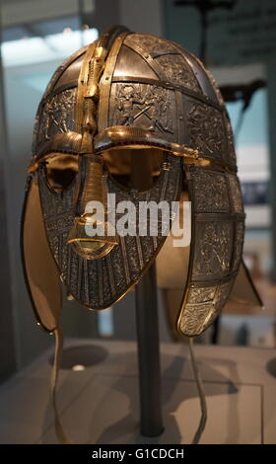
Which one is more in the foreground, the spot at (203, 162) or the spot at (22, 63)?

The spot at (203, 162) sits closer.

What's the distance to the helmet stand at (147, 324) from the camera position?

That's 24.7 inches.

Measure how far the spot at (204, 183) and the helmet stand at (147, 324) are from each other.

The distance is about 7.4 inches.

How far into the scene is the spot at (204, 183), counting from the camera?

Approximately 21.5 inches.

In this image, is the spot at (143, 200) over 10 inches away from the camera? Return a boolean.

true

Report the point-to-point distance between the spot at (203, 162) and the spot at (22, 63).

17.6 inches or so.

